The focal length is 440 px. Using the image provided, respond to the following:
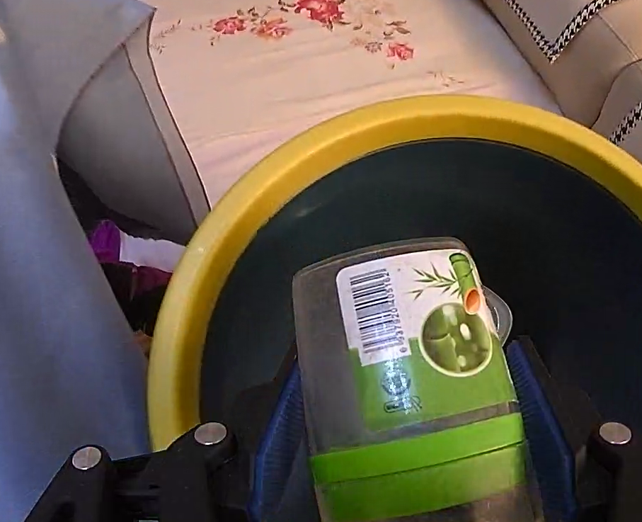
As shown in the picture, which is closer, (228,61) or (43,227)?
(43,227)

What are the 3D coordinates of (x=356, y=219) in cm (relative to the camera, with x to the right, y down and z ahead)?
(1.6, -1.9, 19.4)

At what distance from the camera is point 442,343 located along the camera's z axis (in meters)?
0.083

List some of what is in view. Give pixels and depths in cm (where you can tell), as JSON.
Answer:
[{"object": "clear canister", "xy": [417, 406]}, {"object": "yellow-rimmed bin", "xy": [446, 130], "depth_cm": 17.0}]

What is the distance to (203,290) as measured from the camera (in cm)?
14.9

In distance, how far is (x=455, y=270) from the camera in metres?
0.089

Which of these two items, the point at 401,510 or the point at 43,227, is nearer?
the point at 401,510

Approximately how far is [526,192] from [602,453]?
6.02 inches

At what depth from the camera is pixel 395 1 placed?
2.887 ft

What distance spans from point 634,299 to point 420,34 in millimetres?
831

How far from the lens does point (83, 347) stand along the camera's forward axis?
143 millimetres

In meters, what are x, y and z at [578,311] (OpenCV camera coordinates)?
(0.138, 0.029, 0.205)

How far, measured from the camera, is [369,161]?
17.5 centimetres

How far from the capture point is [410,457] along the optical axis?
0.246 feet

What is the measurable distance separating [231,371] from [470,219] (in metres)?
0.137

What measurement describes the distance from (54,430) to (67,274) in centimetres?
6.4

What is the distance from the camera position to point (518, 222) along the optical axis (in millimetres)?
205
